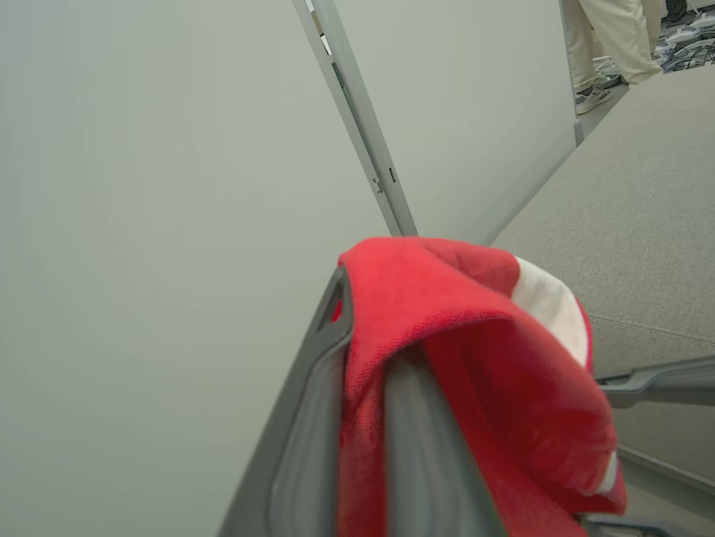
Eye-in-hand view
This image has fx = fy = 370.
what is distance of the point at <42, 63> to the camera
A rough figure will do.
407 mm
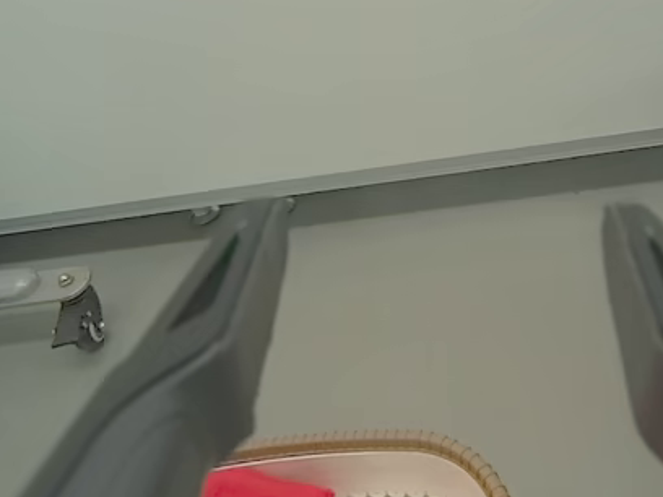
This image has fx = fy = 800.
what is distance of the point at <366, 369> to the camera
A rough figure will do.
729 mm
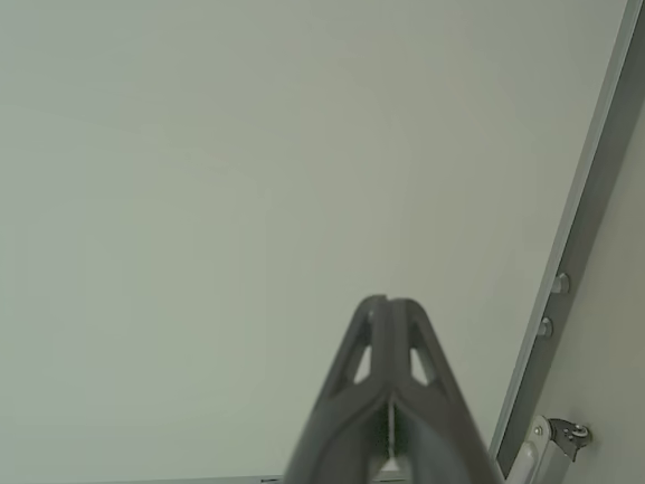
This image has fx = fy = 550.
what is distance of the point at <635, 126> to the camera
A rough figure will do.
721 mm
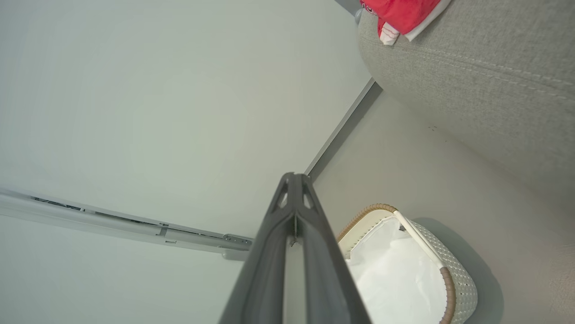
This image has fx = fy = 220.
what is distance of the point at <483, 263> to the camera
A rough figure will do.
366 mm
